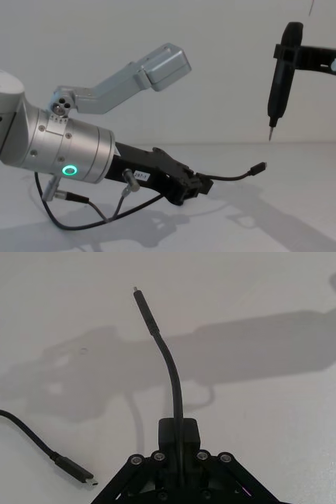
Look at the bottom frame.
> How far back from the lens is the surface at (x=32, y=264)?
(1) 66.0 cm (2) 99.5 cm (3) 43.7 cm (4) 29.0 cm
3
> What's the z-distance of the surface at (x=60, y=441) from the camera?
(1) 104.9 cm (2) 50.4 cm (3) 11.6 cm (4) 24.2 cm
4
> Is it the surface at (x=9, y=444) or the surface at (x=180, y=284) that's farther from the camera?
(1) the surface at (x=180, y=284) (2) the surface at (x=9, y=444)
1
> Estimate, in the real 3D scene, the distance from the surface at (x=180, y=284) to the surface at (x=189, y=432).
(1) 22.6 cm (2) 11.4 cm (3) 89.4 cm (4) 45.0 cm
1
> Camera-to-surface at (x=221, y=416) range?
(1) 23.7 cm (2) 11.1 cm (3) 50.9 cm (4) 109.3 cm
1
